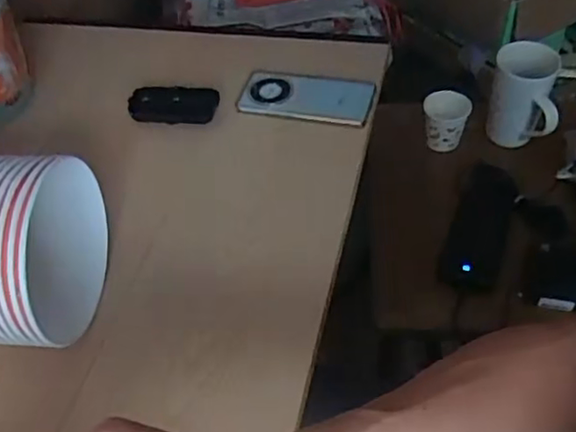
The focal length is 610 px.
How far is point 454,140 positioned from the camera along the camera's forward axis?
0.953 metres

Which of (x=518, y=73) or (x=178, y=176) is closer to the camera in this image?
(x=178, y=176)

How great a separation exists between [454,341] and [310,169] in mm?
284

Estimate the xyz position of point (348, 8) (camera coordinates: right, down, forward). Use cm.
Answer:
(11.7, -40.4, 118.4)

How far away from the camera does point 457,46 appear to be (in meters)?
1.690

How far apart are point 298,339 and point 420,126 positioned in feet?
1.775

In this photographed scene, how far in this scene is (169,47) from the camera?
0.868 m

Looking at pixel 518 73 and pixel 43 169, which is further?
pixel 518 73

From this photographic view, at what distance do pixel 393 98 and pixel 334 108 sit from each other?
1.045m

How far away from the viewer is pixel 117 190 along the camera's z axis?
2.226 feet

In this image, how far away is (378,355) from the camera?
2.447ft

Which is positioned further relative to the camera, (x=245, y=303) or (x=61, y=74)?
(x=61, y=74)

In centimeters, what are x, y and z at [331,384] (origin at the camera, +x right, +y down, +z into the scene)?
(5.0, 19.5, 71.3)

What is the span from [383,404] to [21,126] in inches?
23.97

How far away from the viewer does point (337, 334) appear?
2.483 ft

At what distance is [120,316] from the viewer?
1.798ft

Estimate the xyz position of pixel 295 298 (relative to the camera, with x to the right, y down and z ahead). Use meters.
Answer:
(0.007, 0.077, 0.566)

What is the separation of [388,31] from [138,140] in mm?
694

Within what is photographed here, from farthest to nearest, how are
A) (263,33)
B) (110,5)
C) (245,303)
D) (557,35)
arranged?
(557,35) > (110,5) > (263,33) > (245,303)

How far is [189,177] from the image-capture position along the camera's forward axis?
0.694 metres

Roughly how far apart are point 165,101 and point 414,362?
0.445 metres

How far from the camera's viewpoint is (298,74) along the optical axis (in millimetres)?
794

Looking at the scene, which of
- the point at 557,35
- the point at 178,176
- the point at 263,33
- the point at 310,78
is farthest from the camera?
the point at 557,35
